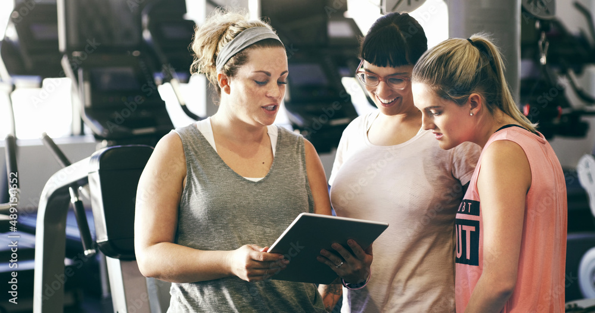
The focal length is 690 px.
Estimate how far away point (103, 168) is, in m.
1.83
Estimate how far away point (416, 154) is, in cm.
164.9
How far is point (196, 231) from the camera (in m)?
1.51
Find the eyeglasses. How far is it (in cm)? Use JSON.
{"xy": [378, 79], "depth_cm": 168.3}
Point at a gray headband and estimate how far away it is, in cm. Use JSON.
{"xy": [243, 43], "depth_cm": 156.0}
